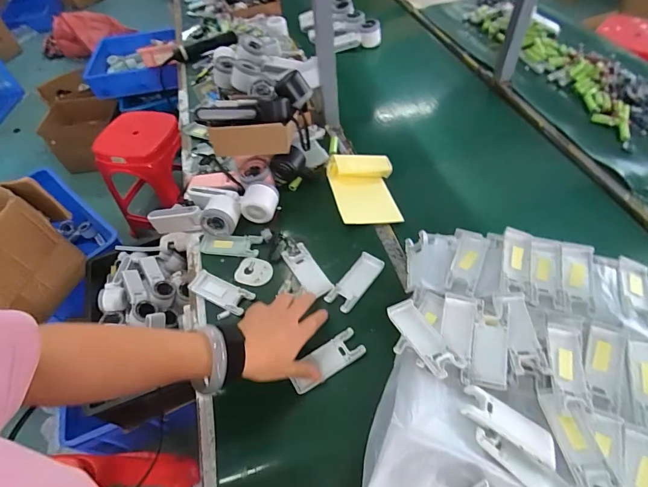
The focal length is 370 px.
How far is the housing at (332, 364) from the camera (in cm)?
49.9
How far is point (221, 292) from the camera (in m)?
0.58
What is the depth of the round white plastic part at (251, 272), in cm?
60.4
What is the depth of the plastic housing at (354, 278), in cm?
56.5
